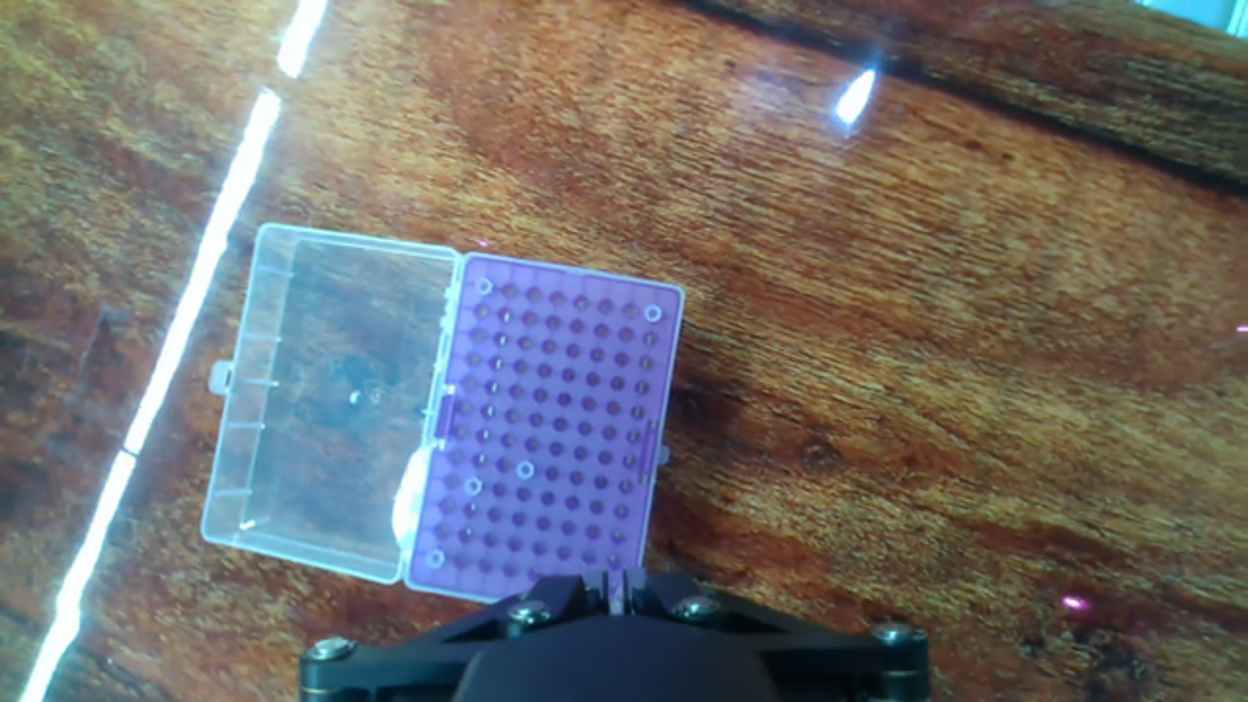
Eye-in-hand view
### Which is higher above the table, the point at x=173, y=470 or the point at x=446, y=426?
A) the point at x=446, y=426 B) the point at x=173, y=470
A) the point at x=446, y=426

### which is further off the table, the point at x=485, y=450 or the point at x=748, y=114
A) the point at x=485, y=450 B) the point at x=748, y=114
A) the point at x=485, y=450

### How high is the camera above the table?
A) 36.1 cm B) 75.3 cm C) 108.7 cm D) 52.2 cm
A) 36.1 cm

